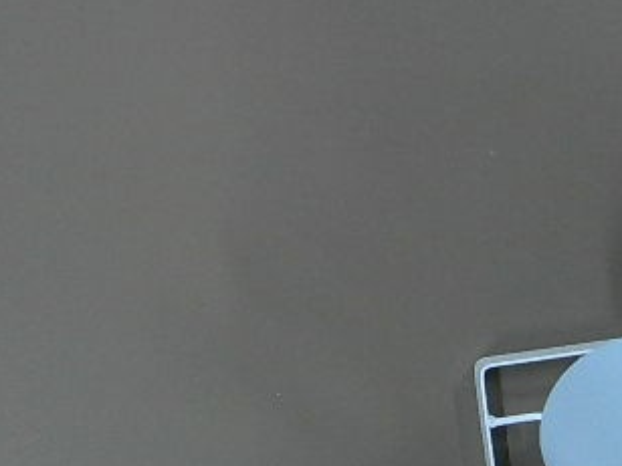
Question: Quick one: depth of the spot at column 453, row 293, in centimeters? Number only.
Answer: 43.4

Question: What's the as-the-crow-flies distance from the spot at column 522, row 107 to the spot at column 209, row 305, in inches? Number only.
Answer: 6.7

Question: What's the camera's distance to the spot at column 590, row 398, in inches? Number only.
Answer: 13.4

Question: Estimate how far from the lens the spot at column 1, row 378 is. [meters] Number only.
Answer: 0.432

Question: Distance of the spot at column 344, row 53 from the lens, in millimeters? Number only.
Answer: 426

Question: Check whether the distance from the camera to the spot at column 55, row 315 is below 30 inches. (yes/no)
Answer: Yes

